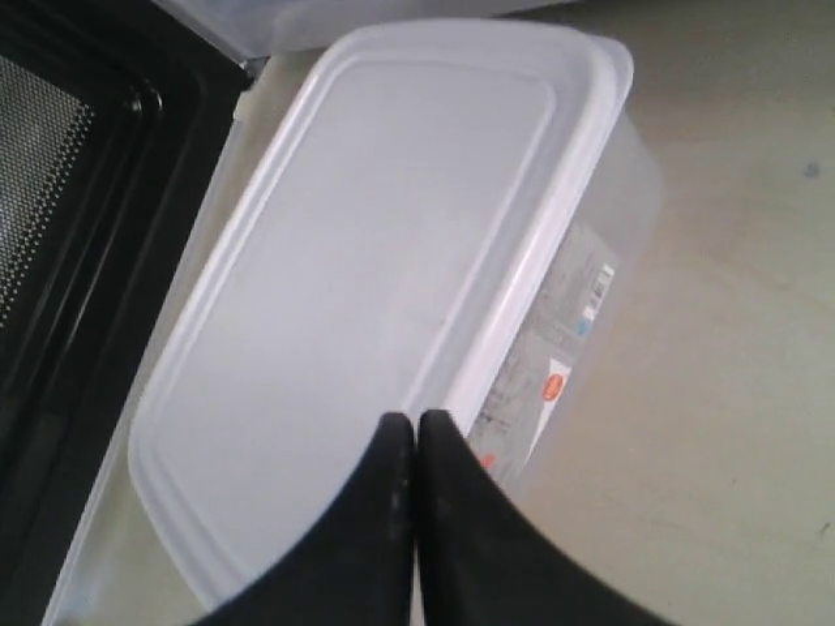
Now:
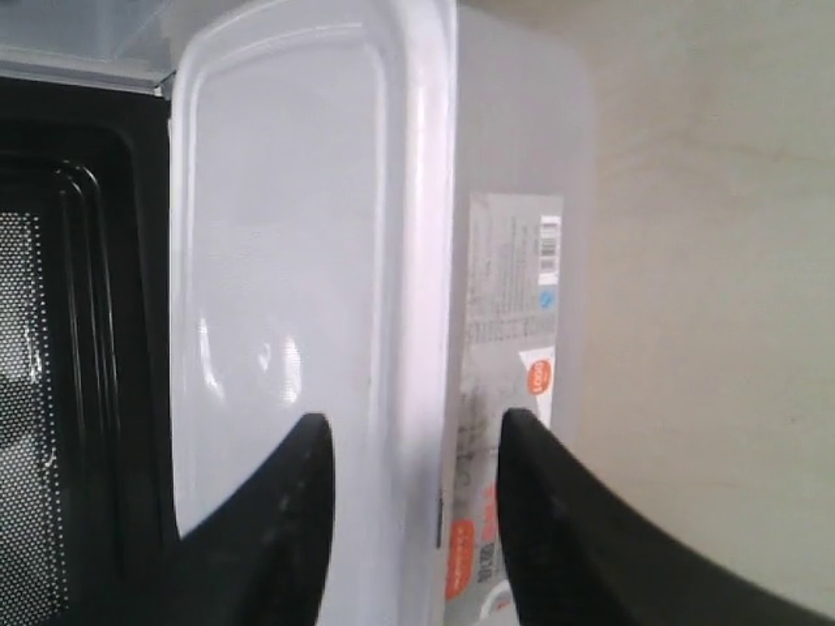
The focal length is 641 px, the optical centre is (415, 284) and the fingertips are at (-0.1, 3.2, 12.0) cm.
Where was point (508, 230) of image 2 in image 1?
[584, 259]
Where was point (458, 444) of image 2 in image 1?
[486, 402]
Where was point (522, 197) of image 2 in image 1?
[600, 242]
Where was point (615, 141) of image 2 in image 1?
[661, 242]
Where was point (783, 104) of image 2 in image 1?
[800, 254]
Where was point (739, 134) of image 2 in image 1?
[760, 265]
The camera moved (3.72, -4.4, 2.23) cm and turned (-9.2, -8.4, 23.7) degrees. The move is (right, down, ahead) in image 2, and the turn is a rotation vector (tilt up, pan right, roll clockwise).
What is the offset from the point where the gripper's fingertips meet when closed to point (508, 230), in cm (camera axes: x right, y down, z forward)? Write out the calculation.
Same point in image 1: (584, 259)
Lens distortion: small
With the camera's turn undone = (584, 259) rotated by (9.2, 8.4, -23.7) degrees = (644, 61)
Parallax in y = 61 - 230 = -169 px
Pixels from centre = 61 - 284 = -223 px
Depth = (focal length * move down - pixels from centre * move ahead) / parallax = (641 * (-4.4) - (-223) * 2.23) / (-169) = (-2820.4 - (-497.29)) / (-169) = -2323.11 / (-169) = 13.7 cm
Right of the camera = (x - centre x) * depth / focal length = (508 - 415) * 13.7 / 641 = 2.0 cm
Down from the camera = (y - centre y) * depth / focal length = (230 - 284) * 13.7 / 641 = -1.2 cm
Offset = (right, down, depth) - fingertips = (2.0, -1.2, 13.7) - (-0.1, 3.2, 12.0) = (2.1, -4.4, 1.7) cm
Would the fingertips close on that exact spot? no
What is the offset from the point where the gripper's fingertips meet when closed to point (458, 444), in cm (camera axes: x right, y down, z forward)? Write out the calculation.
Same point in image 1: (486, 402)
Lens distortion: small
With the camera's turn undone = (486, 402) rotated by (9.2, 8.4, -23.7) degrees = (601, 244)
Parallax in y = 244 - 444 = -200 px
Pixels from centre = 244 - 284 = -40 px
Depth = (focal length * move down - pixels from centre * move ahead) / parallax = (641 * (-4.4) - (-40) * 2.23) / (-200) = (-2820.4 - (-89.2)) / (-200) = -2731.2 / (-200) = 13.7 cm
Right of the camera = (x - centre x) * depth / focal length = (458 - 415) * 13.7 / 641 = 0.9 cm
Down from the camera = (y - centre y) * depth / focal length = (444 - 284) * 13.7 / 641 = 3.4 cm
Offset = (right, down, depth) - fingertips = (0.9, 3.4, 13.7) - (-0.1, 3.2, 12.0) = (1.0, 0.2, 1.7) cm
Would the fingertips close on that exact spot? maybe
